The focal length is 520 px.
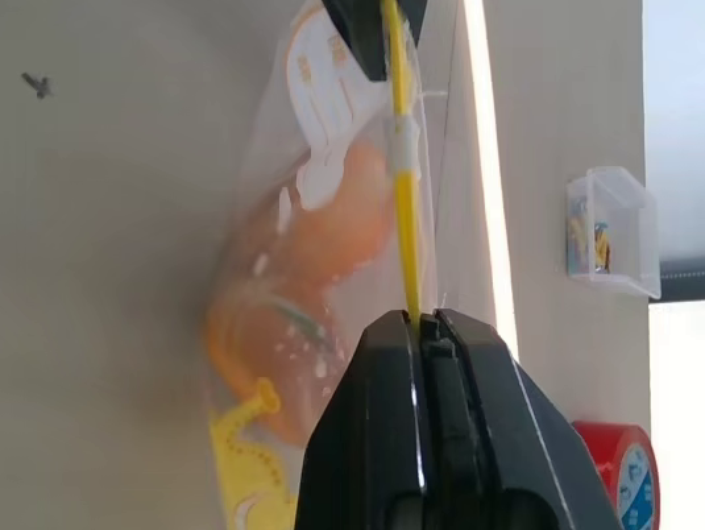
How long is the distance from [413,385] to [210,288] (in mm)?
150

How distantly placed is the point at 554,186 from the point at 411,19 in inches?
14.66

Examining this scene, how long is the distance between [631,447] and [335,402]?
0.436m

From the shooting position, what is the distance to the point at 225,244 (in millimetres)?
210

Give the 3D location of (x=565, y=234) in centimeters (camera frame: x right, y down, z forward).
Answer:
(19.5, -2.8, 46.5)

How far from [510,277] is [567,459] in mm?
340

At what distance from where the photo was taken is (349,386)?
0.230 feet

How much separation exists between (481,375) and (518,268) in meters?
0.348

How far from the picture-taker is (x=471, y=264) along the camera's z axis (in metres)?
0.351

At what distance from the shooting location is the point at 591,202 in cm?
46.0

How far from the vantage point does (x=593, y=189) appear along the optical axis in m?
0.475

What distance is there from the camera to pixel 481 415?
0.207ft

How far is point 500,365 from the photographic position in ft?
0.232

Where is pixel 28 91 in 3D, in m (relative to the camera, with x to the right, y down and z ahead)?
(-0.102, -0.055, 0.165)

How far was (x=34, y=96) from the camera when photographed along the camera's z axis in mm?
166

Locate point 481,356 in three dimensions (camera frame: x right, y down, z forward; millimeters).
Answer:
(18, 13, 72)

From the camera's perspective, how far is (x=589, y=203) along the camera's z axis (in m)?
0.460
